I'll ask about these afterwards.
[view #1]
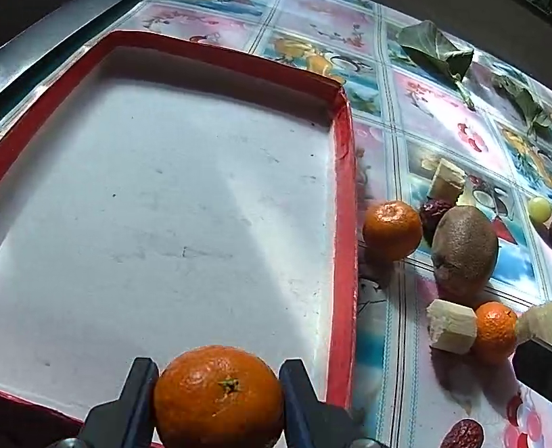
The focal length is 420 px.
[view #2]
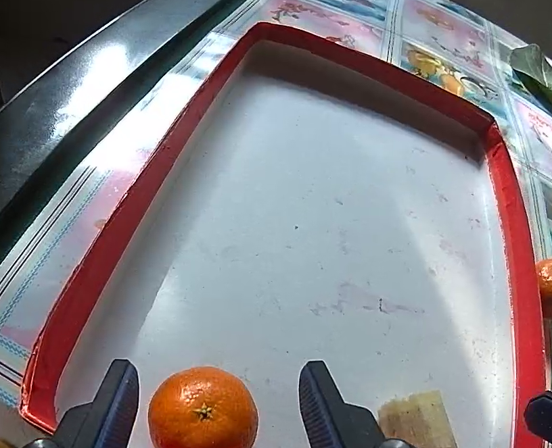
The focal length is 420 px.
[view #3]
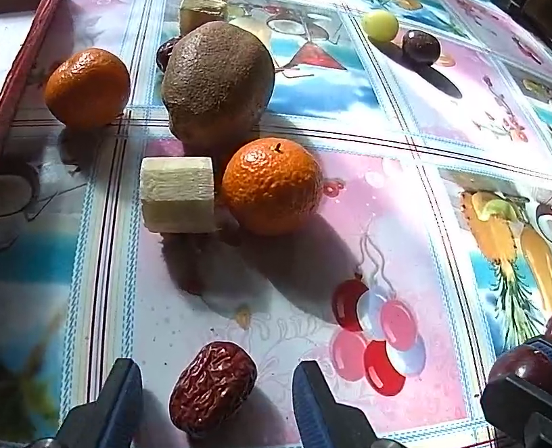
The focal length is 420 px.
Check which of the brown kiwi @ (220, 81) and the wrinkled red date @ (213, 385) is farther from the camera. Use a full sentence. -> In terms of distance to the camera, between the brown kiwi @ (220, 81) and the wrinkled red date @ (213, 385) the larger belongs to the brown kiwi.
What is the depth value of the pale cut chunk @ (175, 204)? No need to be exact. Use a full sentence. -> The camera is separated from the pale cut chunk @ (175, 204) by 5 inches.
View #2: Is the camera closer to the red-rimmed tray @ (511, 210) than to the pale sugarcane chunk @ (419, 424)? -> no
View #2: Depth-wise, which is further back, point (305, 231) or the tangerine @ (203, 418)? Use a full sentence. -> Of point (305, 231) and the tangerine @ (203, 418), the camera is farther from point (305, 231).
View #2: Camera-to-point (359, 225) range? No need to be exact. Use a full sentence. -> Point (359, 225) sits 9 inches from the camera.
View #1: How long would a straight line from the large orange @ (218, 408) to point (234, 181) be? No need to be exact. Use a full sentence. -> As the crow flies, the large orange @ (218, 408) to point (234, 181) is 7 inches.
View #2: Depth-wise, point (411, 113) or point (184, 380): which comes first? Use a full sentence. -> Between point (411, 113) and point (184, 380), the one that comes first in depth is point (184, 380).
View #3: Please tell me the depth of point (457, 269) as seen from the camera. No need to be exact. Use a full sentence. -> Point (457, 269) is at a depth of 7 inches.
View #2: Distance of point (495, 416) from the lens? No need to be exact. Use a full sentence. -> The scene depth at point (495, 416) is 7 inches.
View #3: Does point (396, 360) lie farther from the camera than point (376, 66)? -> no
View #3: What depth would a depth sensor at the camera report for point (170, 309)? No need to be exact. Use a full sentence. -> The distance from the camera to point (170, 309) comes out to 5 inches.
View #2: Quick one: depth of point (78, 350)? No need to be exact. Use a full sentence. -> The image puts point (78, 350) at a depth of 5 inches.
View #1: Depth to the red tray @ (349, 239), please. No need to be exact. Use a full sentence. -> In camera coordinates, the red tray @ (349, 239) has a depth of 8 inches.
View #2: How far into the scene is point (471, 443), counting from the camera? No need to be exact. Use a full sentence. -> Seen from the camera, point (471, 443) lies at a depth of 6 inches.
